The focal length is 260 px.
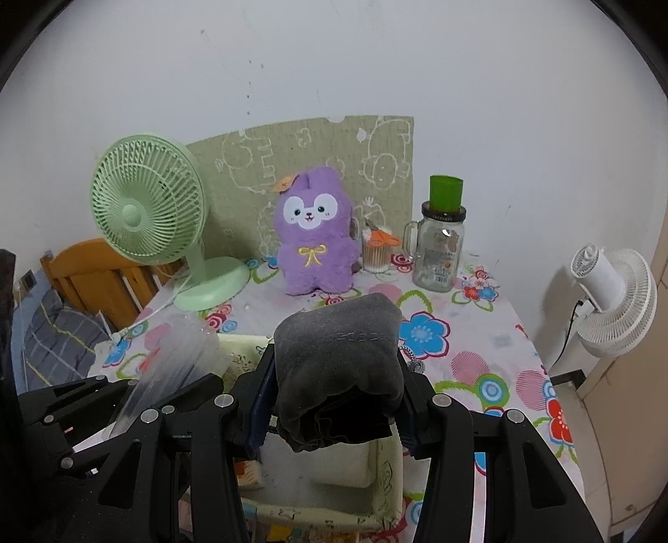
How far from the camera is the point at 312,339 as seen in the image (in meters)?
0.09

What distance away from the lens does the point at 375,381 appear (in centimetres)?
7.6

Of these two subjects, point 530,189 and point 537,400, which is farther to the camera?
point 530,189

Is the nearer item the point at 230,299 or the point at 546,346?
the point at 230,299

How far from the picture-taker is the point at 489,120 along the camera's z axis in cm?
34.7

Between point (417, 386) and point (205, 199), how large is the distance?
34.8 cm

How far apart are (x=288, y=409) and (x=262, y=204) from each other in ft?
1.59

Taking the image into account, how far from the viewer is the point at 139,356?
33.1cm

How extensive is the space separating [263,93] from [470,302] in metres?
0.52

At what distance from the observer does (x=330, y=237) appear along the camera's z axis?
40.3cm

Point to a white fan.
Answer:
(613, 296)

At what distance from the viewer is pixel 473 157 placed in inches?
15.65

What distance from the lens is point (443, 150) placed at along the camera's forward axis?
1.319 ft

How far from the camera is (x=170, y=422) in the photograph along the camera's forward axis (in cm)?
6.4

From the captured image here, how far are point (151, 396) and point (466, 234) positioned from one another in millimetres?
571

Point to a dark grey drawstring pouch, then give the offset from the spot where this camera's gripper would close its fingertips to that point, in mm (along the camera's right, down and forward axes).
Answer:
[338, 363], offset (1, -12, -50)

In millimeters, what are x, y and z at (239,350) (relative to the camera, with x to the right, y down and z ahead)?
(-89, 62, 232)

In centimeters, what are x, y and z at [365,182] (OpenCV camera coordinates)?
(6.4, -19.5, 45.5)

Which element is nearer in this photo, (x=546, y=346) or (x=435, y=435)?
(x=435, y=435)
